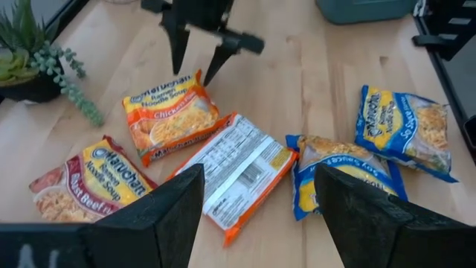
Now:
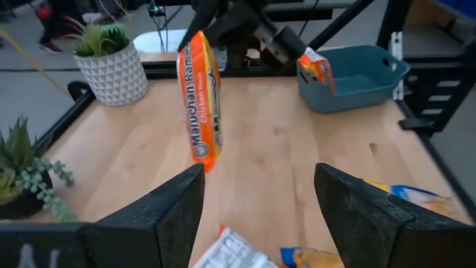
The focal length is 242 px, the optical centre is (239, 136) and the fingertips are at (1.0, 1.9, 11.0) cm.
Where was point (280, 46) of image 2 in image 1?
out of view
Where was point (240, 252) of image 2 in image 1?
[250, 134]
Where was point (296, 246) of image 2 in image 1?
[300, 134]
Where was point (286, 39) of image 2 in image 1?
out of view
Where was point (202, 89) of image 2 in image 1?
out of view
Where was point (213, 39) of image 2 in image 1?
out of view
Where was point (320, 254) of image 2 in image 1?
[321, 140]
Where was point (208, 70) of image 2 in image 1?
out of view
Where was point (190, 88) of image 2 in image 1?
out of view
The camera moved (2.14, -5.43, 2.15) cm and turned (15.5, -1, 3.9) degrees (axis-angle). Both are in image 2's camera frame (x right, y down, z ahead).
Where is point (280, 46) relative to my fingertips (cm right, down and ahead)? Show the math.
In image 1: out of view, so can't triangulate
Depth: about 25.7 cm
Right of the camera = (x - centre x) * depth / focal length = (280 - 239) * 25.7 / 242 = 4.4 cm
Down from the camera = (y - centre y) * depth / focal length = (46 - 136) * 25.7 / 242 = -9.6 cm
From the fingertips = (right, down, depth) - fingertips = (4.4, -9.6, 25.7) - (1.0, 1.9, 11.0) = (3.4, -11.5, 14.7) cm
Between the fingers? no
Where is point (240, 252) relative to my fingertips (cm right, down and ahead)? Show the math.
In image 1: (250, 134)
Lens distortion: small
Corrected for the turn = (250, 134) rotated by (-15.5, 1, -3.9) degrees = (257, 200)
Parallax in y = 200 - 252 = -52 px
Pixels from centre = 200 - 136 = 64 px
Depth = (focal length * move down - pixels from centre * move ahead) / parallax = (242 * (-5.43) - 64 * 2.15) / (-52) = (-1314.06 - 137.6) / (-52) = -1451.66 / (-52) = 27.9 cm
Right of the camera = (x - centre x) * depth / focal length = (240 - 239) * 27.9 / 242 = 0.1 cm
Down from the camera = (y - centre y) * depth / focal length = (252 - 136) * 27.9 / 242 = 13.4 cm
From the fingertips = (right, down, depth) - fingertips = (0.1, 13.4, 27.9) - (1.0, 1.9, 11.0) = (-0.9, 11.5, 16.9) cm
Between the fingers? no
